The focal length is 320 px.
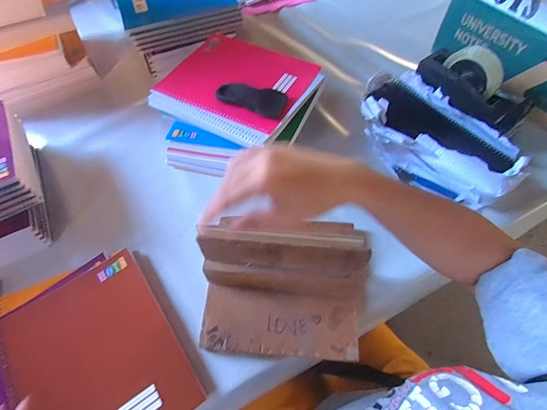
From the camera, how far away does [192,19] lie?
27.23 inches

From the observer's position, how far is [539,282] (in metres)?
0.271

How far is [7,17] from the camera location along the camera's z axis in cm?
57.8

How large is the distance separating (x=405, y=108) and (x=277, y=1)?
50.1 cm

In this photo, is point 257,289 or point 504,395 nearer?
point 504,395

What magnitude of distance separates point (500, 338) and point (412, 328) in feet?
3.251

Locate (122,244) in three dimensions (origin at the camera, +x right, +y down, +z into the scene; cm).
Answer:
(-24.3, 6.3, 51.0)

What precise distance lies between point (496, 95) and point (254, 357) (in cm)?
60.8

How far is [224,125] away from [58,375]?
1.389 ft

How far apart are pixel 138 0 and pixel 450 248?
780 mm

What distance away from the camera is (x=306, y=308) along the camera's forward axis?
44.3 cm

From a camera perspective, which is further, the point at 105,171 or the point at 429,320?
the point at 429,320

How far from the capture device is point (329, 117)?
65.1 cm

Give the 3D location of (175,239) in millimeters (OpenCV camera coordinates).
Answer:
(-162, 56, 527)

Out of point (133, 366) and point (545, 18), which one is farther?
point (545, 18)

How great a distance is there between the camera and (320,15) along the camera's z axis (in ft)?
2.971

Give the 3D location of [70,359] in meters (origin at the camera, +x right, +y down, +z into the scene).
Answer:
(-0.274, 0.208, 0.424)

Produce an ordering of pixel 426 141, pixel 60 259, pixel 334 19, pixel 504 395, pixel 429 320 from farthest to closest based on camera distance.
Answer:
pixel 429 320 > pixel 334 19 > pixel 426 141 > pixel 60 259 > pixel 504 395

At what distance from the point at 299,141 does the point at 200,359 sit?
1.441 feet

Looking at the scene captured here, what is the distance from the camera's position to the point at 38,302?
448mm

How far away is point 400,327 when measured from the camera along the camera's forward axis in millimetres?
1191

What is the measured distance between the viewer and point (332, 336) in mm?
424

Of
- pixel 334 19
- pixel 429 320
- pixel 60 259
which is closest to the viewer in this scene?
pixel 60 259
